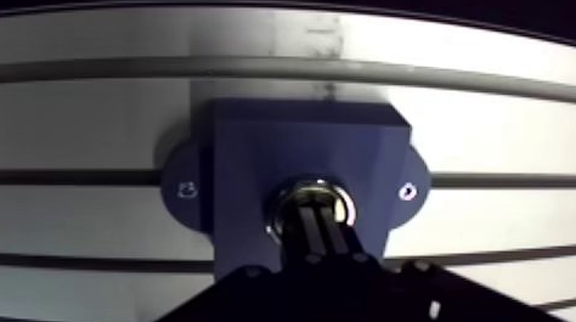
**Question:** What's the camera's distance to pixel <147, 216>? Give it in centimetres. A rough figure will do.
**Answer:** Roughly 21 cm from the viewpoint.

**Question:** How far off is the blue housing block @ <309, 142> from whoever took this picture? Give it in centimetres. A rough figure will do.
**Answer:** I'd say 17 cm.

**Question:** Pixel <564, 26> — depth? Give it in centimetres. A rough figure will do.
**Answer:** That's 19 cm.

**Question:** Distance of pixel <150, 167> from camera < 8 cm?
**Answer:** No.

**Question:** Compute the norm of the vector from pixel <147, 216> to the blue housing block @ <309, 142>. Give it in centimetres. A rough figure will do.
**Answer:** 9 cm

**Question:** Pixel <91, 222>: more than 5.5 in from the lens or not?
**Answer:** Yes.

